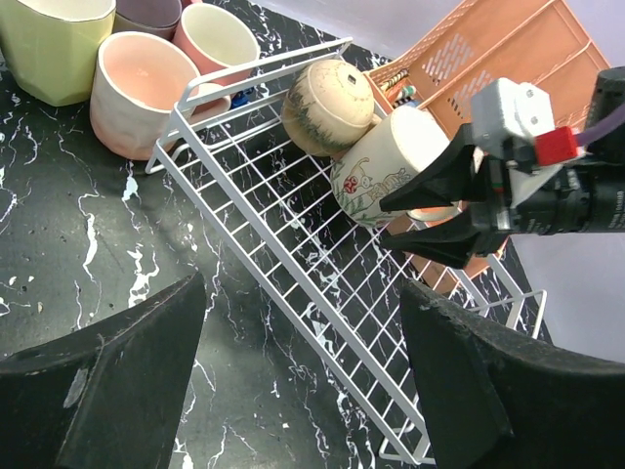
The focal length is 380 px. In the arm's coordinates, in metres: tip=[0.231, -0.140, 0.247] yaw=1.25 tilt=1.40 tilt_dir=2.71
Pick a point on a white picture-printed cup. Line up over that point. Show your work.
White picture-printed cup: at (383, 169)
Spot straight below the gripper: (149, 367)
Offset right in the picture ~ 0.167 m
Offset up in the picture ~ 0.200 m
Picture right, in the arm's axes = (cos(yaw), sin(yaw)) = (cos(1.25), sin(1.25)) = (0.315, 0.949)
Picture up, in the arm's axes = (-sin(yaw), cos(yaw)) = (-0.949, 0.315)
Move = offset right * picture right + offset up * picture up = 0.167 * (0.315, 0.949) + 0.200 * (-0.949, 0.315) = (-0.137, 0.221) m
Target = tip + move = (0.231, -0.140) + (-0.137, 0.221) = (0.094, 0.081) m
Distance to move = sqrt((-0.137)**2 + 0.221**2) = 0.260 m
Lined up to begin with (within 0.02 m)? 0.260 >= 0.02, so no
